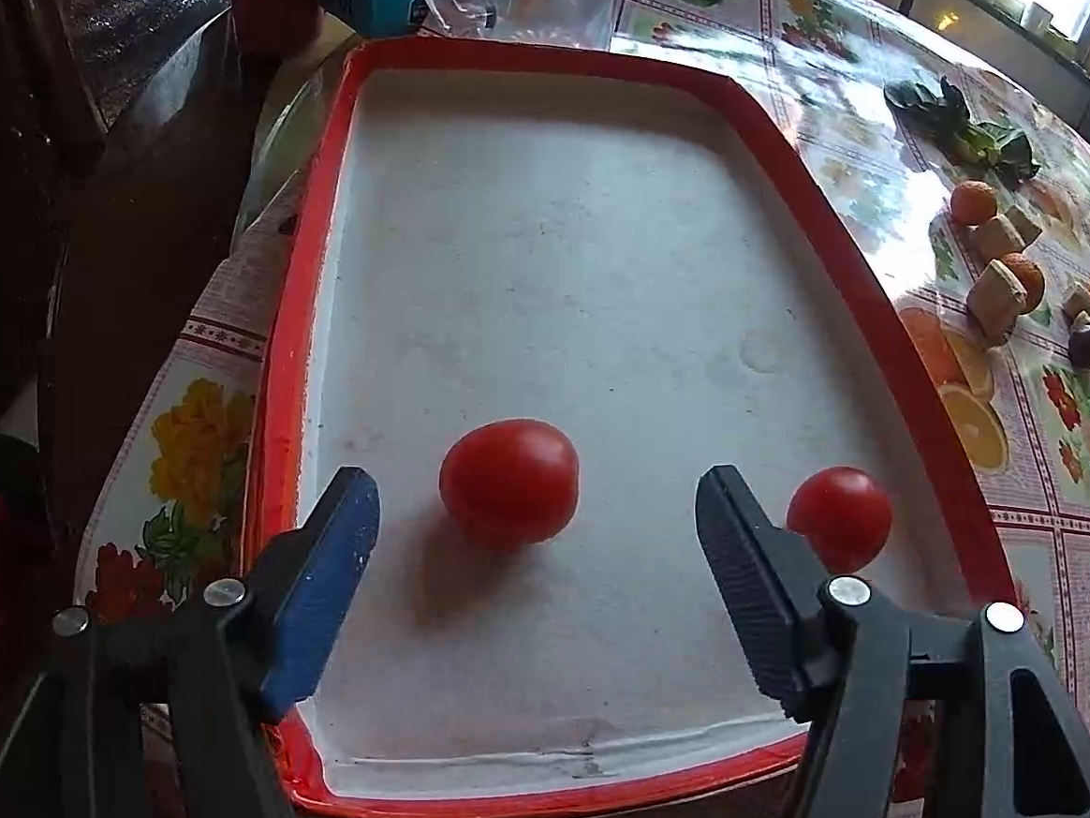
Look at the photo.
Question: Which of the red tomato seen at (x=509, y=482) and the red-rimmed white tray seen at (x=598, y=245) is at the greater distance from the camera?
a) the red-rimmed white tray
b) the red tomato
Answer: a

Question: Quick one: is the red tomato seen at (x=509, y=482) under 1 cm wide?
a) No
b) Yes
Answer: a

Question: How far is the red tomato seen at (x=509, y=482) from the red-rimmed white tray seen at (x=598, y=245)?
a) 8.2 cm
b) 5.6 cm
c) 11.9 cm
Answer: c

